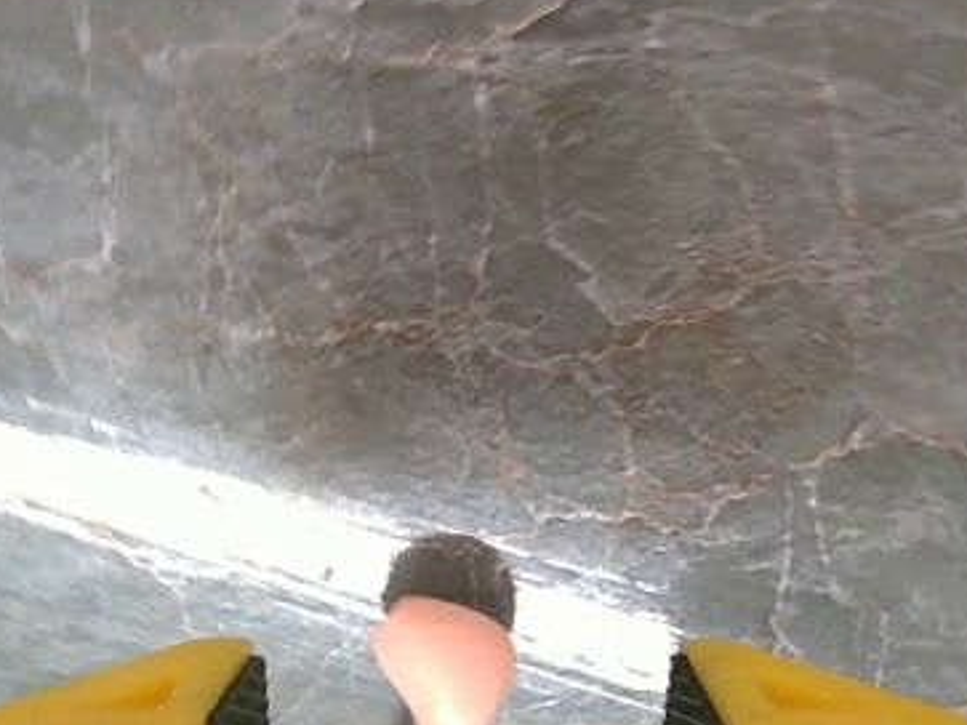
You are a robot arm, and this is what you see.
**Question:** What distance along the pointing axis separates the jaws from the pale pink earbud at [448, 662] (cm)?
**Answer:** I'd say 1.8 cm.

